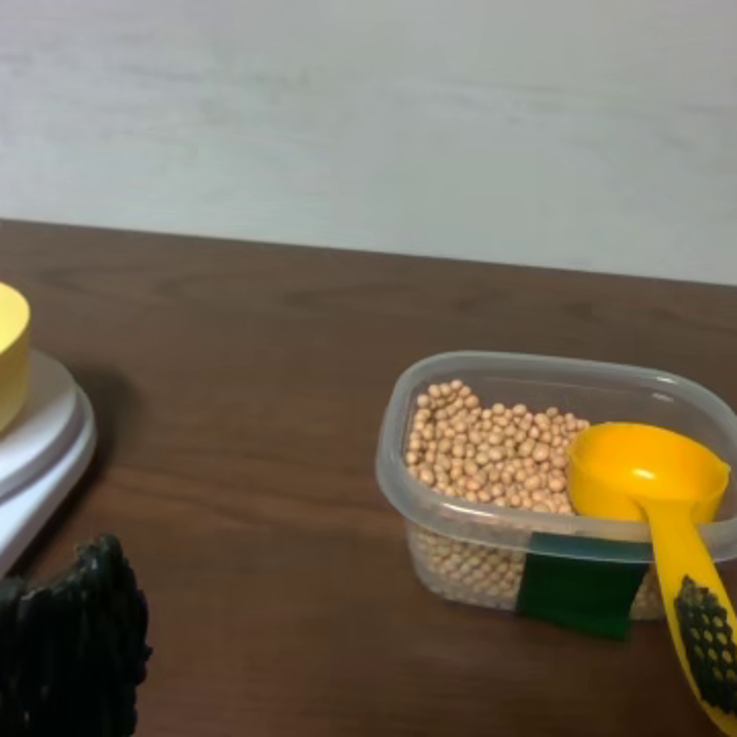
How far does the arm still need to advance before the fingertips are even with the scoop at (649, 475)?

~17.4 centimetres.

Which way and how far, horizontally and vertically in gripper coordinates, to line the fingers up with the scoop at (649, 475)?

Right by 8.5 centimetres, then down by 9.4 centimetres.

